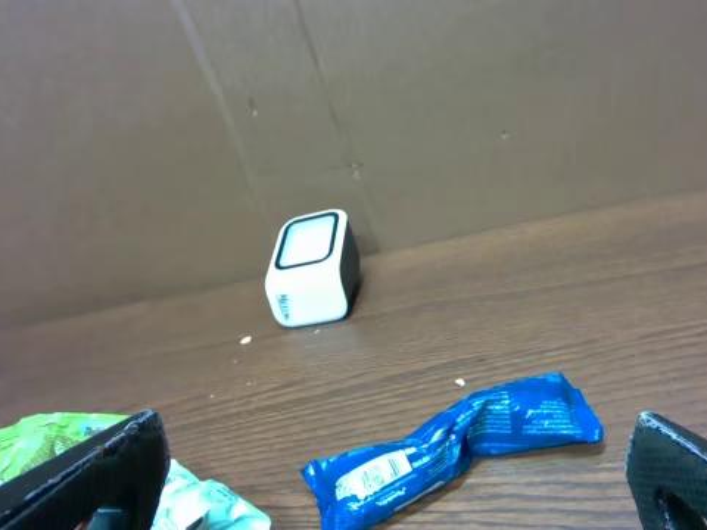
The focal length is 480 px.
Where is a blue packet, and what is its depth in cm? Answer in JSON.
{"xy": [528, 414], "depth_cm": 29.8}
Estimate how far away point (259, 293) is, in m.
0.66
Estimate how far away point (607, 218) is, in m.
0.57
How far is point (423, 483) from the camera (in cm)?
28.8
